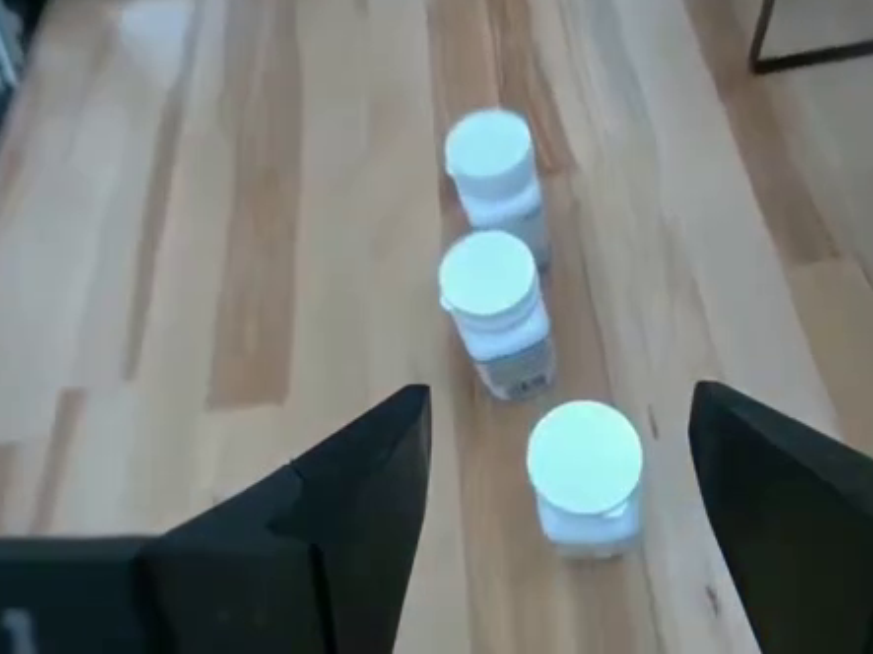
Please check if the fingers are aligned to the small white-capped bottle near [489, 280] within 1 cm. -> No
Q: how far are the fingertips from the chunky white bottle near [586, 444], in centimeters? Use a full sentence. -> The chunky white bottle near [586, 444] is located 11.4 cm from the end effector's fingertips.
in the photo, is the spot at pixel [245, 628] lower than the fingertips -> Yes.
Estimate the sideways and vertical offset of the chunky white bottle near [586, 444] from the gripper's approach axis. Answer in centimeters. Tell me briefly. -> Shift 1.8 cm right and 6.5 cm down.
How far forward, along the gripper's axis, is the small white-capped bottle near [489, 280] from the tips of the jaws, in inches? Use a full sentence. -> The small white-capped bottle near [489, 280] lies ahead of the gripper tips, along the gripper axis, by 5.8 in.
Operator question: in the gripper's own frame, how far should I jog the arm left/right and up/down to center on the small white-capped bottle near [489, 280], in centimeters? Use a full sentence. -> It's 1.6 cm left and 2.5 cm down in the gripper's frame.
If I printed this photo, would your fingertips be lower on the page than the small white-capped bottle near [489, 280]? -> Yes.
